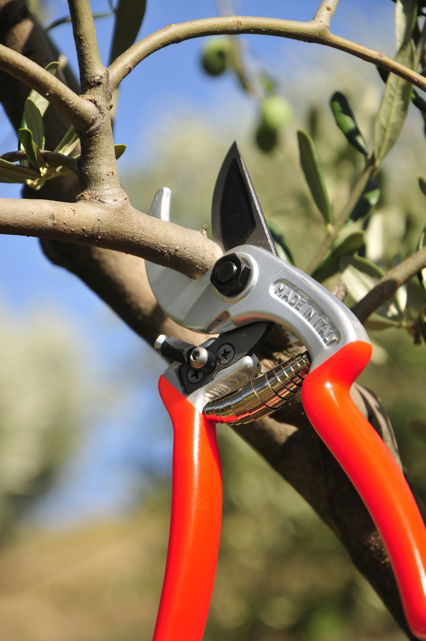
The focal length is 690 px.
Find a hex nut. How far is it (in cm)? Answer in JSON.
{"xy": [230, 274], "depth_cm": 26.3}
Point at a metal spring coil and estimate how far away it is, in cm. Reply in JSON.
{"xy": [260, 393], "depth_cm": 25.0}
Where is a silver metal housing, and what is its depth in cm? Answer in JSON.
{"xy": [260, 302], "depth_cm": 26.2}
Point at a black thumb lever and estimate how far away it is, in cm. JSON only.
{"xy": [185, 353], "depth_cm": 27.4}
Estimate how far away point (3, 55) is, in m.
0.217
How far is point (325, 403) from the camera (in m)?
0.231
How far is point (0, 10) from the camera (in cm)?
34.2
